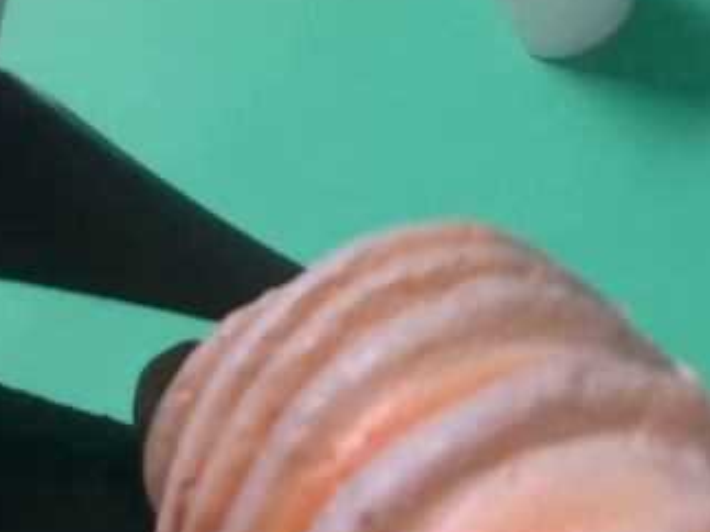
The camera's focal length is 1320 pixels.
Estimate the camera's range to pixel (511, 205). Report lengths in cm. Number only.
49.6
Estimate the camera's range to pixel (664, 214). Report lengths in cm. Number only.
45.6
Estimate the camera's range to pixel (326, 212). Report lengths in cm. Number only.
54.7
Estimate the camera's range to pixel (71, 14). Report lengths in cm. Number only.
76.2
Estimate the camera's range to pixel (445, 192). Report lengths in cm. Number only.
51.8
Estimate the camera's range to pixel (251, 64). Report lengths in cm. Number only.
64.0
